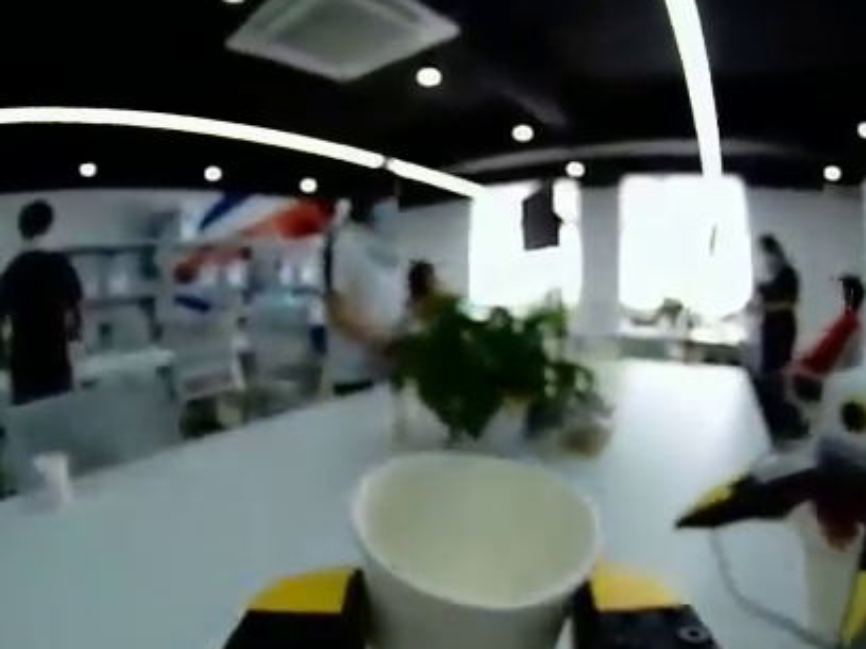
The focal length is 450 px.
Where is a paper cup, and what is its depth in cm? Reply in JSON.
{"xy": [481, 545], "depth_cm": 13.7}
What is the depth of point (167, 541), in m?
0.51
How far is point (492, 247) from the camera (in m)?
5.91
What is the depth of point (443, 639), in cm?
8.5
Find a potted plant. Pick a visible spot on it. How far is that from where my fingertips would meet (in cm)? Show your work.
Where the fingertips would meet: at (444, 552), depth: about 12.4 cm
Potted plant: at (496, 367), depth: about 74.8 cm
Forward = object depth - fingertip depth = 74.8 - 12.4 = 62.4 cm
Right of the fingertips: about 7.4 cm
Down from the fingertips: about -6.9 cm
Distance = sqrt(forward^2 + right^2 + down^2) = sqrt(62.4^2 + 7.4^2 + (-6.9)^2) = 63.2 cm
